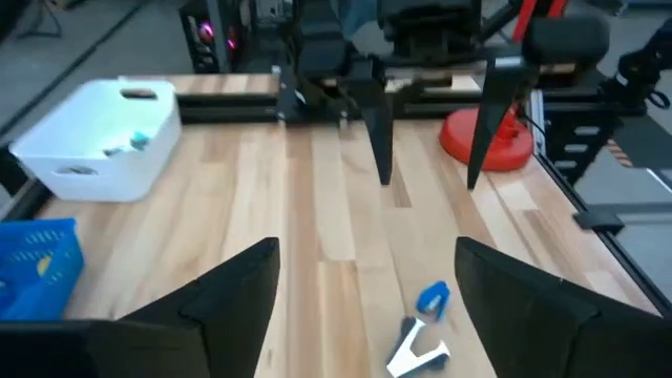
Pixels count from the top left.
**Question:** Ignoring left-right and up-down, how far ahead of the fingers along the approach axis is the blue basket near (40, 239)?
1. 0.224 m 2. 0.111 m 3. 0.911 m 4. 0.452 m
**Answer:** 1

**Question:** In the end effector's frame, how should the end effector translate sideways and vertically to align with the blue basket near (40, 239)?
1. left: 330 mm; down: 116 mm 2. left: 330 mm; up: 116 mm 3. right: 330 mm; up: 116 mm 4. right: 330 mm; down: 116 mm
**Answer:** 1

